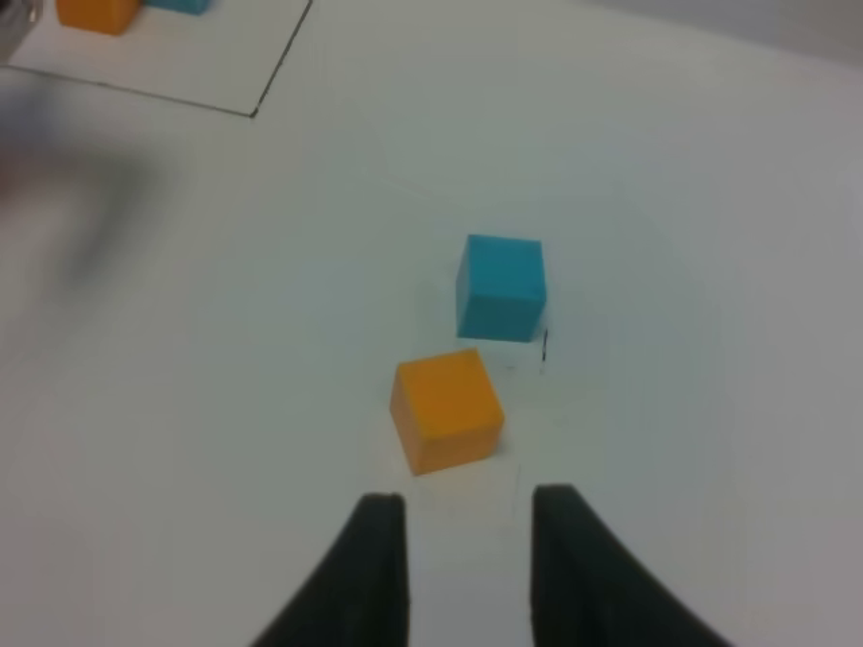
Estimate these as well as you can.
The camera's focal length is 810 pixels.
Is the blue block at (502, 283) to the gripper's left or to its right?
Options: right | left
right
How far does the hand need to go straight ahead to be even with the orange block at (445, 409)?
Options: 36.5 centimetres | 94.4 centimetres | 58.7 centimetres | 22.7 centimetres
22.7 centimetres
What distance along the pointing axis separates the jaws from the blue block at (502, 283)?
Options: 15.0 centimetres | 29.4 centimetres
29.4 centimetres
